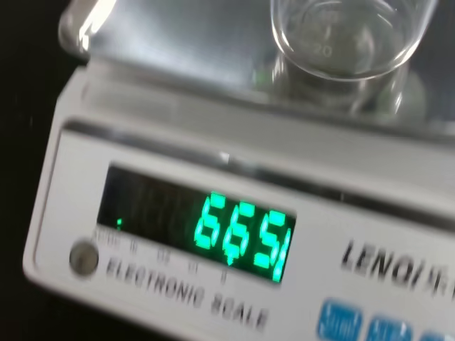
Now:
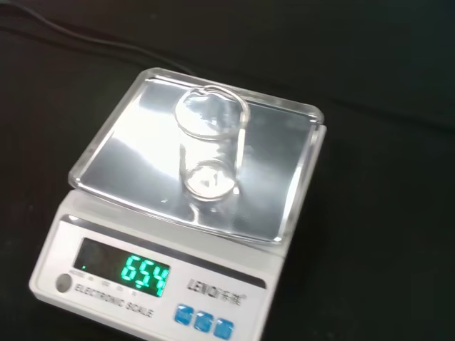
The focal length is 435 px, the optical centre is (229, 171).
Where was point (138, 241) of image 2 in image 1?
[219, 163]
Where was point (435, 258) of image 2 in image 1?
out of view
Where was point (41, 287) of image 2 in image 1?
[44, 268]
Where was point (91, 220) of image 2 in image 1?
[119, 125]
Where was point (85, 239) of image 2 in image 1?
[114, 166]
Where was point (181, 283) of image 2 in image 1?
[322, 252]
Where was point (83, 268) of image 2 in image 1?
[119, 225]
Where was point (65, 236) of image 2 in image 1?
[73, 164]
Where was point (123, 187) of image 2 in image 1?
[174, 54]
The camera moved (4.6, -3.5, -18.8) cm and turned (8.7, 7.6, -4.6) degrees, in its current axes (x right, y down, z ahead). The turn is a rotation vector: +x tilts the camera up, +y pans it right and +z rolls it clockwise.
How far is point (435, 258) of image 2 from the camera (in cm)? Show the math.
Same point in image 1: out of view, so can't triangulate
Depth: about 40.4 cm
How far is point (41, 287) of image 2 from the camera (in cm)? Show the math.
Same point in image 1: (44, 268)
Lens distortion: small
Without the rotation = (44, 268) rotated by (-8.7, -7.6, 4.6) degrees = (-51, 331)
Shift in x = -51 - 41 = -92 px
Pixels from centre = -51 - 229 = -280 px
Depth = (focal length * move right - pixels from centre * move ahead) / shift = (435 * 4.6 - (-280) * (-18.8)) / (-92) = (2001 - 5264) / (-92) = -3263 / (-92) = 35.5 cm
